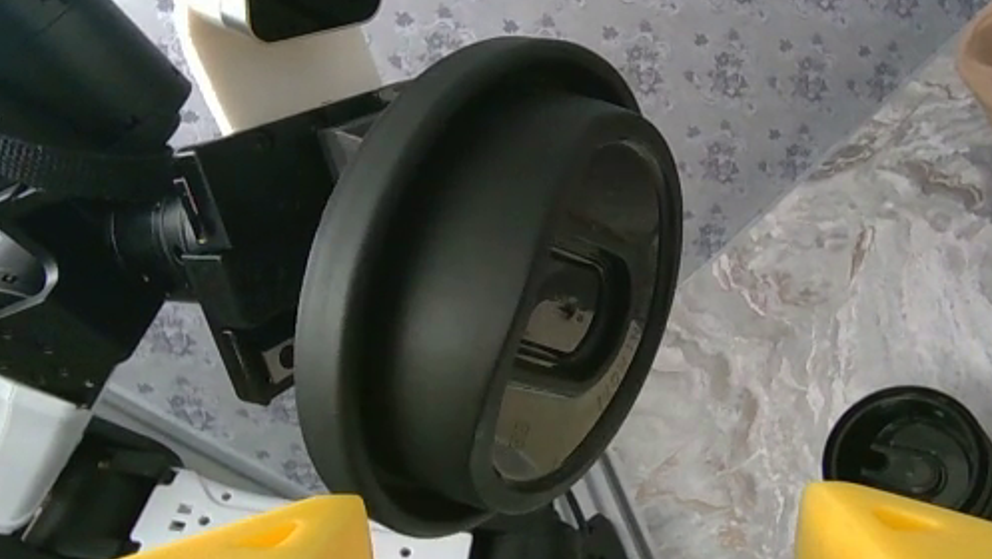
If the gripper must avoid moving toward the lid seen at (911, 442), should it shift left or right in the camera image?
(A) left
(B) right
A
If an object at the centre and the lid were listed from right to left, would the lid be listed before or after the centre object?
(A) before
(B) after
A
